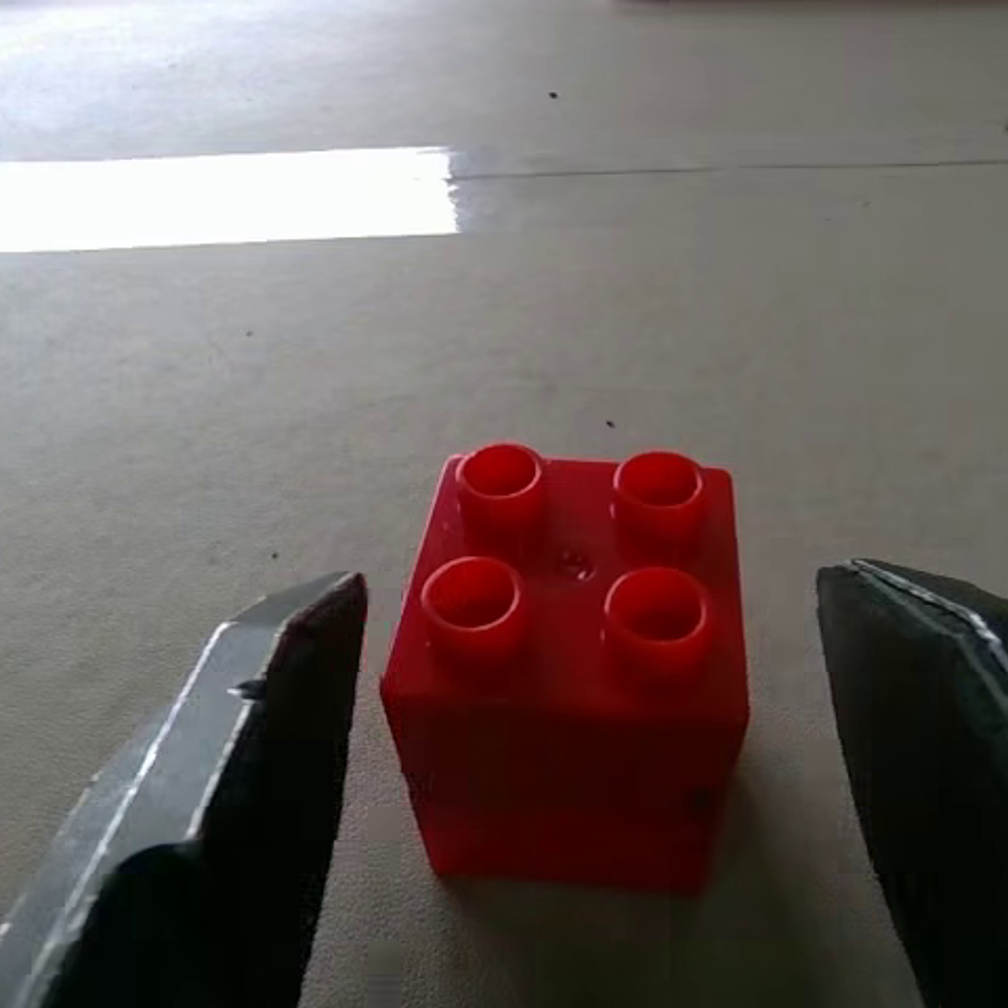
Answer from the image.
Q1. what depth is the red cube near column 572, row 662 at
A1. 7.9 cm

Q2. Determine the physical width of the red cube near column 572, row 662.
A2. 3.4 cm

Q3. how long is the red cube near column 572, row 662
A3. 4.9 cm

